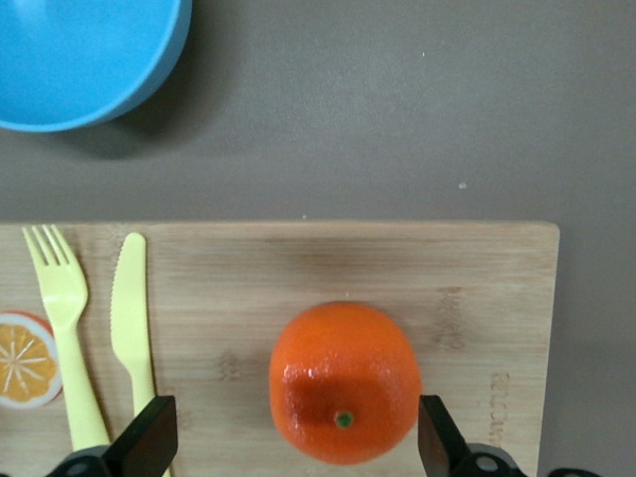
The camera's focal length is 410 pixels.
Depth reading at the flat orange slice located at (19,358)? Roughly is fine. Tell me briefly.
Close to 23 centimetres.
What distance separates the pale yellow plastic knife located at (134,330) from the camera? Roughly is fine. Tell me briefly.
The depth is 23 centimetres.
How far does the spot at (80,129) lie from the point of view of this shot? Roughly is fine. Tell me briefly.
Close to 23 centimetres.
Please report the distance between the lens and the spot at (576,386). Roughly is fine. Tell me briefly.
Looks like 24 centimetres.
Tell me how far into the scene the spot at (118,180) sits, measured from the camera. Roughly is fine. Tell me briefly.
It's roughly 23 centimetres from the lens.
